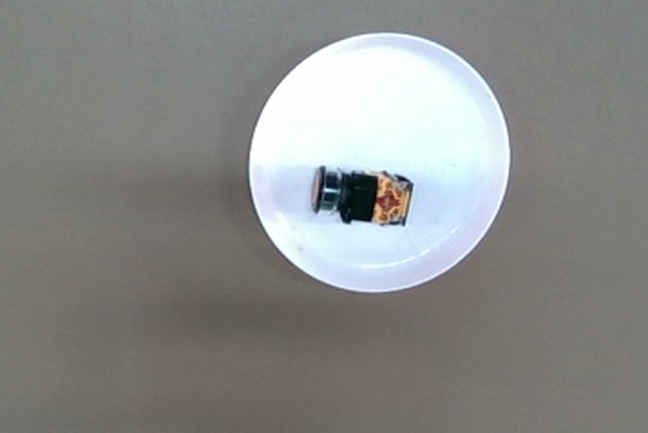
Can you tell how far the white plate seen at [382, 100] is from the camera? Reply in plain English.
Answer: From the lens, the white plate seen at [382, 100] is about 19.7in away.
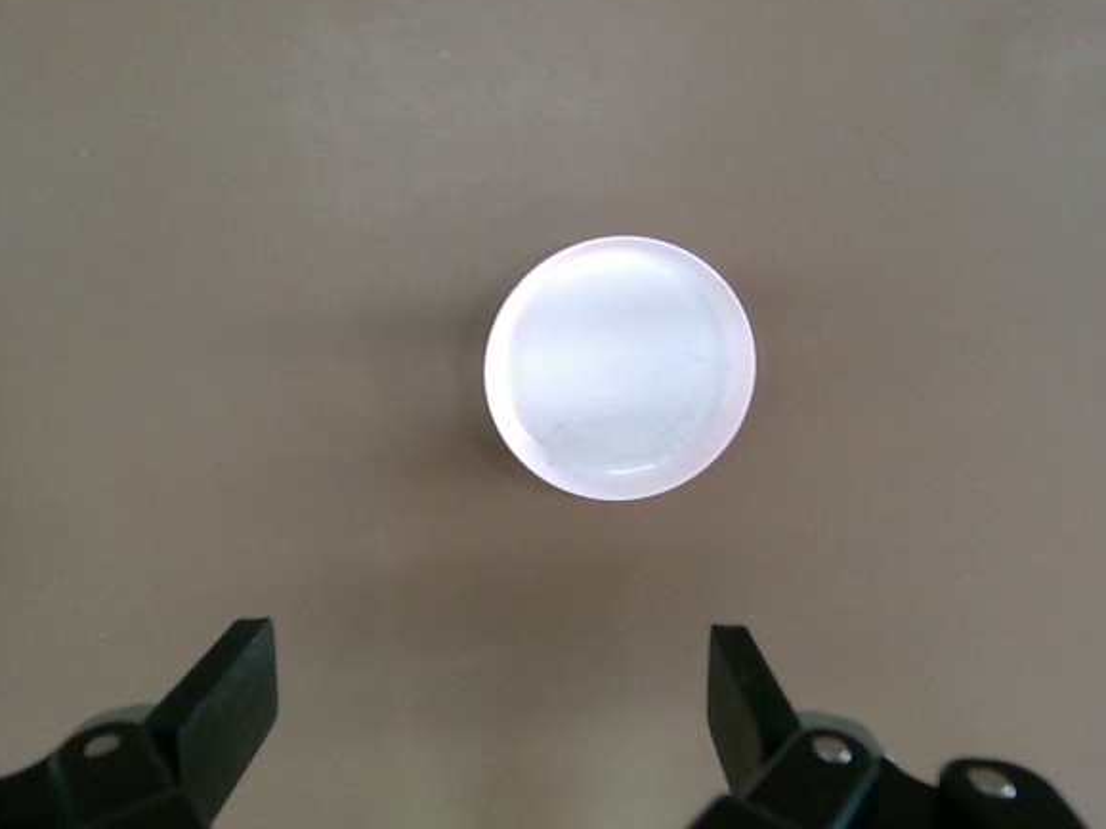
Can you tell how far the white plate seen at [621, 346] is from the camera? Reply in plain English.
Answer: From the lens, the white plate seen at [621, 346] is about 20.3in away.
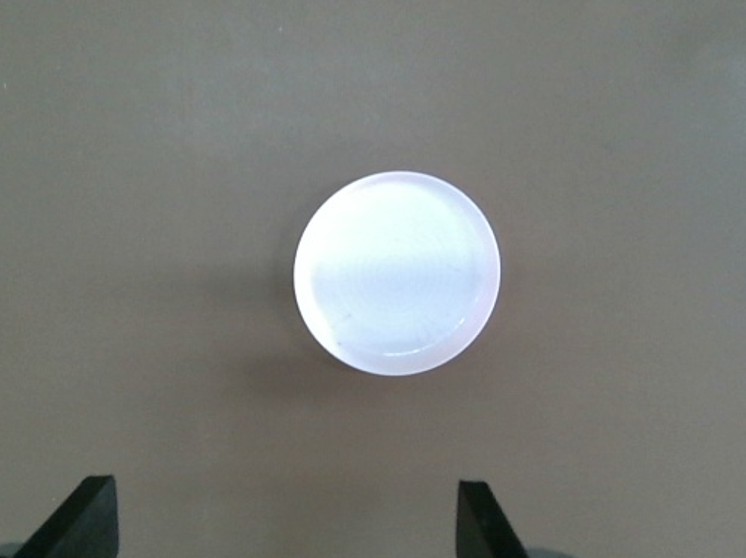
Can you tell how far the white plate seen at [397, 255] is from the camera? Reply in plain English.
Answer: From the lens, the white plate seen at [397, 255] is about 20.9in away.
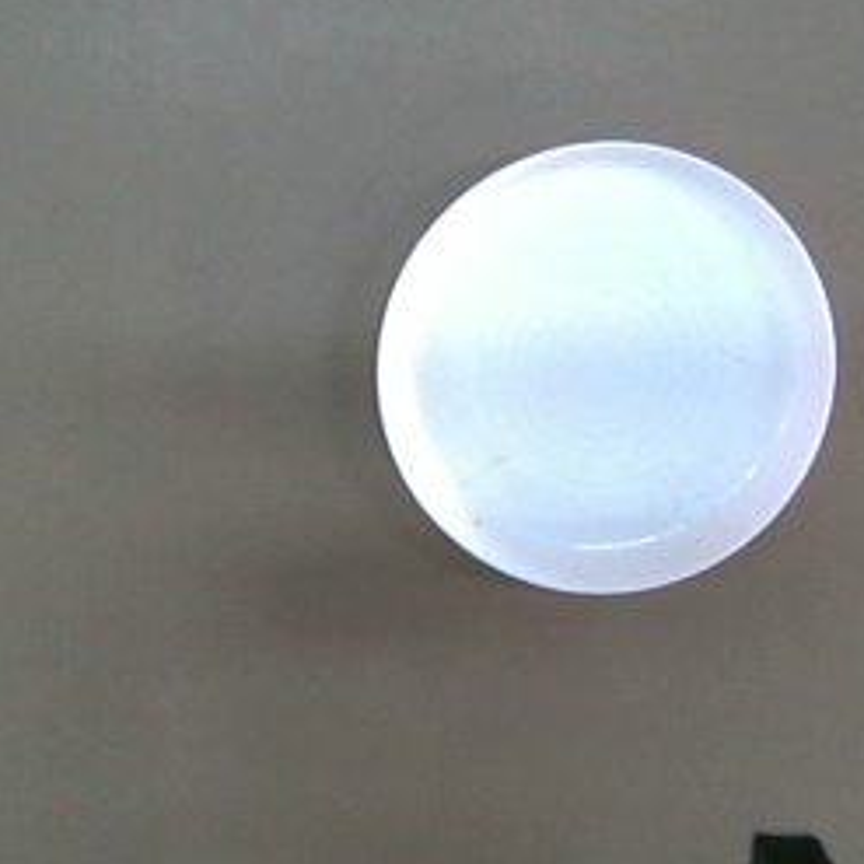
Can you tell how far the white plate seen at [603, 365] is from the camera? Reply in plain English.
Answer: From the lens, the white plate seen at [603, 365] is about 22.1in away.
